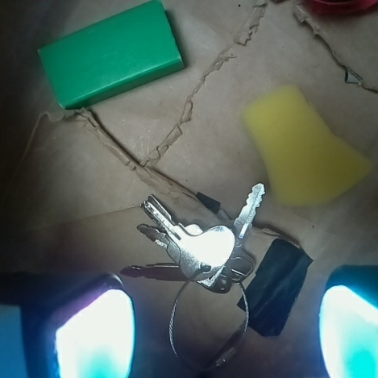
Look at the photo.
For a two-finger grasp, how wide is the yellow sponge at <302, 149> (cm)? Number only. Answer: 3.3
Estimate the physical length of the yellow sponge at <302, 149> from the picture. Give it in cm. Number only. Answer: 5.5
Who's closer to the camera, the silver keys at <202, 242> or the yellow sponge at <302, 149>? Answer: yellow sponge
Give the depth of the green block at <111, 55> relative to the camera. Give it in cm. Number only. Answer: 11.7
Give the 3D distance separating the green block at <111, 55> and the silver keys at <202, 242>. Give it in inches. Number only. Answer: 3.8
